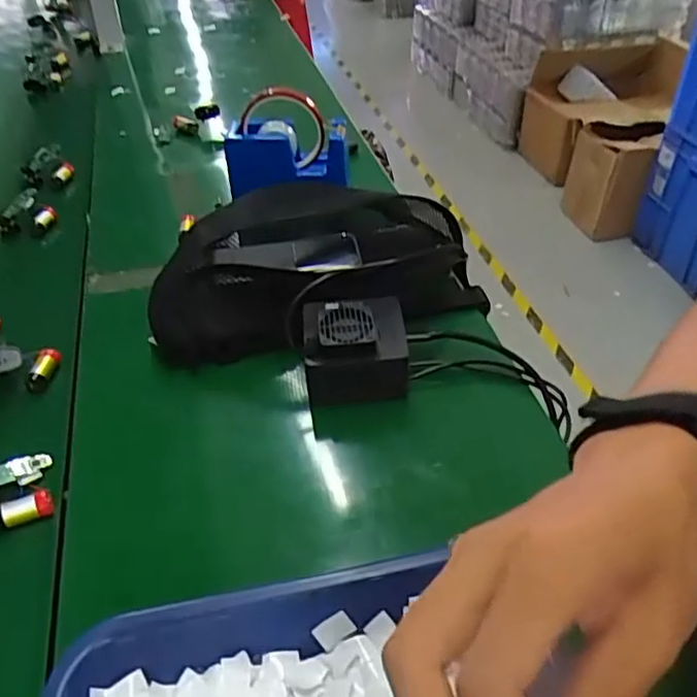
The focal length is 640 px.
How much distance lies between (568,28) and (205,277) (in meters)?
2.227

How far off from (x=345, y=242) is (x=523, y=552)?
42.0 cm

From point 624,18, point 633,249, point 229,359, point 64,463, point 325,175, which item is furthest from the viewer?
point 624,18

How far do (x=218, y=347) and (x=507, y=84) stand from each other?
7.766 feet

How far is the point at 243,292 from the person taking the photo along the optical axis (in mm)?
539

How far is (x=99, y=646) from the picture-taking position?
0.326 m

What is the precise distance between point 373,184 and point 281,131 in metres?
0.217

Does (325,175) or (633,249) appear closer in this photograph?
(325,175)

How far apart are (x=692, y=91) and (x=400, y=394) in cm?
162.2

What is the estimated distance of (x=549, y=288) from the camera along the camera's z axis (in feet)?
6.056

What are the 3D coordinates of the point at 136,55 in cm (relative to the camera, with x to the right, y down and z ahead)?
(-33.9, -46.9, 102.6)

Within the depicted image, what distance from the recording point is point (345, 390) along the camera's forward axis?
0.481 meters

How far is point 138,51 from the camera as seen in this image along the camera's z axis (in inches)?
40.98

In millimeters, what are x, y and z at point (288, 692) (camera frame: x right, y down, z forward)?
(-31, 177, 330)

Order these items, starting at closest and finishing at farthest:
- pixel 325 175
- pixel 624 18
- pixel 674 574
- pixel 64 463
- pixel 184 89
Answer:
pixel 674 574 → pixel 64 463 → pixel 325 175 → pixel 184 89 → pixel 624 18

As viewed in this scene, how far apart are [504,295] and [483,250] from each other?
0.254 metres

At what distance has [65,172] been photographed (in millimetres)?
762

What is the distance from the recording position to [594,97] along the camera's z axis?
7.241ft

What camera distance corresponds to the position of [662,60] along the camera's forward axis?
96.40 inches

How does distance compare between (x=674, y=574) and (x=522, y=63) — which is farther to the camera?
(x=522, y=63)

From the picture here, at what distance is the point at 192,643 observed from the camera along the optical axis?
34.1 centimetres

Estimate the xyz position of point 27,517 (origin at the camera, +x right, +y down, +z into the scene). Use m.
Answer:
(-0.210, 0.110, 0.419)

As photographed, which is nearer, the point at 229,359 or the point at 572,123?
the point at 229,359
